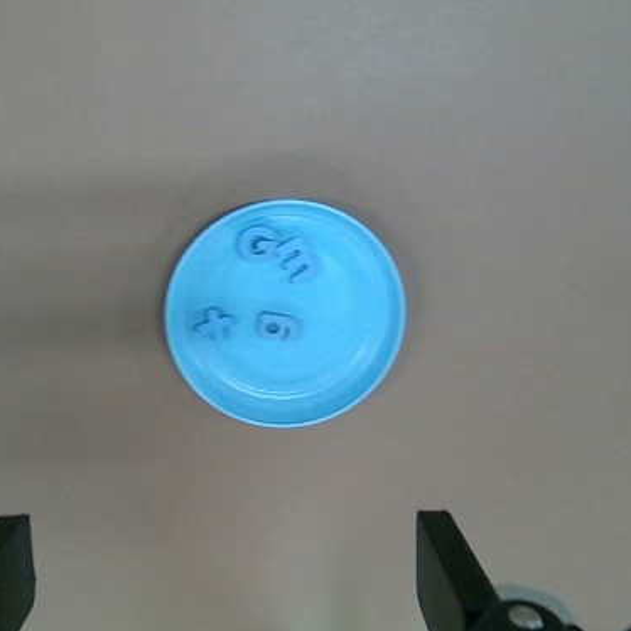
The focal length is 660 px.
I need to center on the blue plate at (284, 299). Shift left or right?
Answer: Easy: right.
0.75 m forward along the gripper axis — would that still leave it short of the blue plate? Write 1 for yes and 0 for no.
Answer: 0
